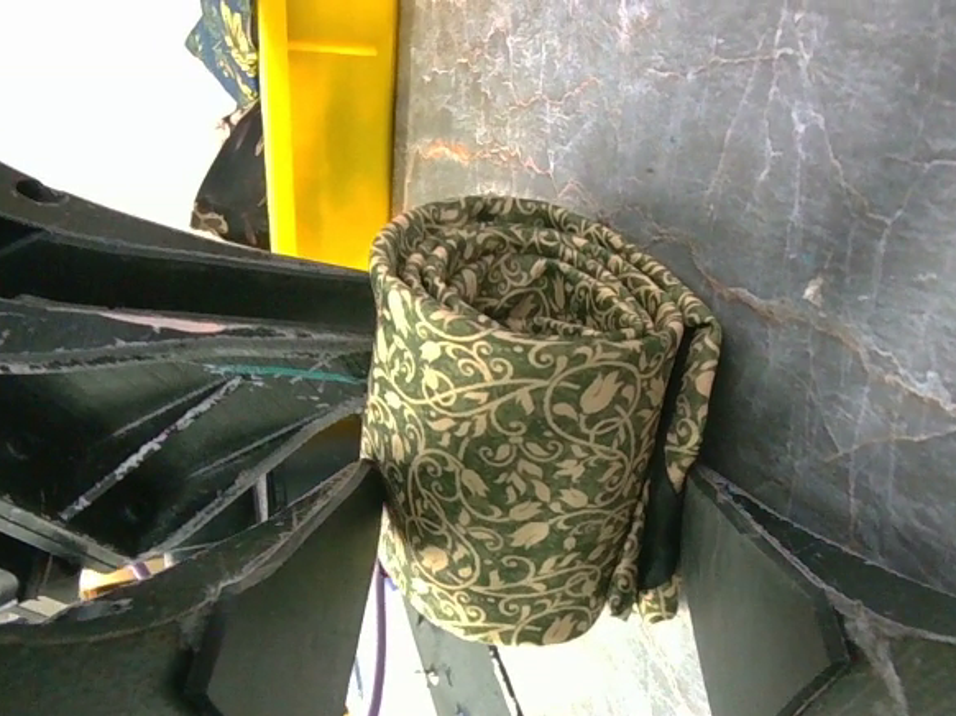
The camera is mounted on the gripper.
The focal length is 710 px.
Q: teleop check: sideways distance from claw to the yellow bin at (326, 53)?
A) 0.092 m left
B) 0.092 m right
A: A
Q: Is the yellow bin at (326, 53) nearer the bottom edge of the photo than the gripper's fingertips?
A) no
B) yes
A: A
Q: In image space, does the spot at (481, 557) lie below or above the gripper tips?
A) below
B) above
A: A
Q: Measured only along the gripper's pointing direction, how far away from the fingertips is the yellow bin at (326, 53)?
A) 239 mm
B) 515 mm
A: A
